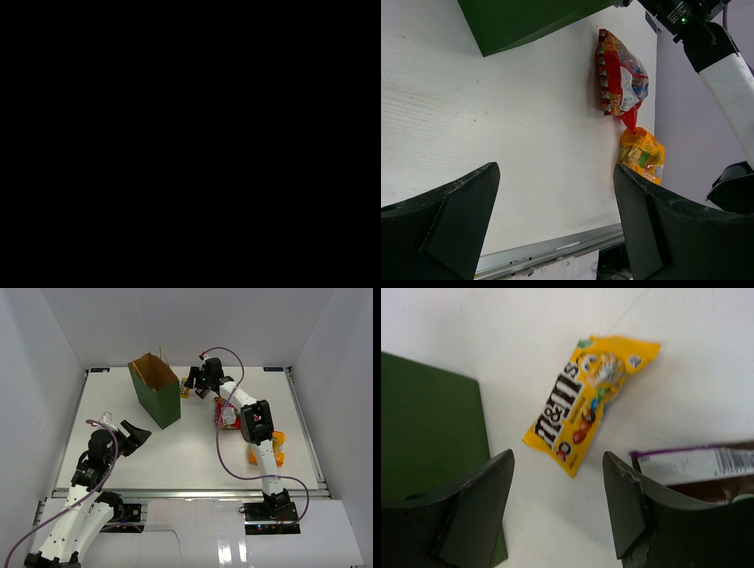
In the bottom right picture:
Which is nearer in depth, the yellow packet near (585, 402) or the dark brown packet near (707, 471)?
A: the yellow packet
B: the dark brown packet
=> B: the dark brown packet
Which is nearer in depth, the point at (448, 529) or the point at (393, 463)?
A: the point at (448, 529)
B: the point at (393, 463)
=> A: the point at (448, 529)
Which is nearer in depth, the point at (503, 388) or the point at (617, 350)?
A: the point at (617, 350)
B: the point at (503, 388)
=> A: the point at (617, 350)
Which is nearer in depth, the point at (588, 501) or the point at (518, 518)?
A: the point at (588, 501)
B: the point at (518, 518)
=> A: the point at (588, 501)
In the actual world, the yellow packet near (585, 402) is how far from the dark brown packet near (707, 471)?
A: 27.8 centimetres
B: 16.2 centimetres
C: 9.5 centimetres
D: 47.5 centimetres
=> C: 9.5 centimetres
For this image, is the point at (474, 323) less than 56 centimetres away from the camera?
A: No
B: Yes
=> B: Yes
